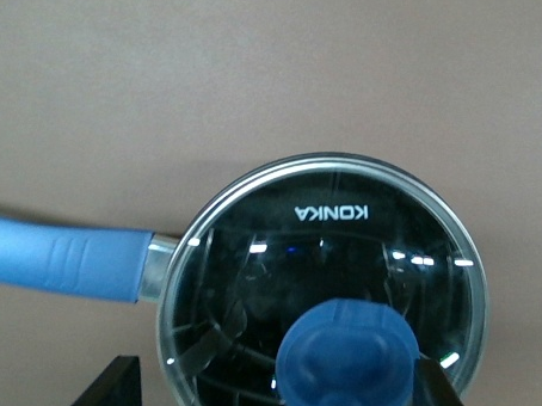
### Align with the lid seen at [310, 229]: left or right?
Right.

### how far do I still have to push forward to be even with the lid seen at [310, 229]
Approx. 6.3 cm.

### Do the fingers need to come up or go down in the wrist cam's view to aim at the lid seen at [310, 229]?
Up.

